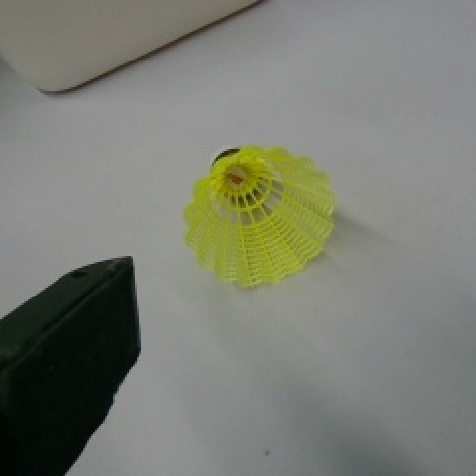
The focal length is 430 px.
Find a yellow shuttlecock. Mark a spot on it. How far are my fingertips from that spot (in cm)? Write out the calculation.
Where the fingertips would meet: pixel (338, 263), depth ≈ 11.2 cm
Yellow shuttlecock: pixel (260, 211), depth ≈ 21.8 cm
Ahead = object depth − fingertip depth = 21.8 − 11.2 = 10.6 cm
Right of the fingertips ≈ -3.1 cm
Down from the fingertips ≈ -2.0 cm
Straight-line distance = √(ahead² + right² + down²) = √(10.6² + (-3.1)² + (-2.0)²) = 11.2 cm
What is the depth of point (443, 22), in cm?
34.1
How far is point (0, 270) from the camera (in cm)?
22.6
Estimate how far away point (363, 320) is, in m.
0.176
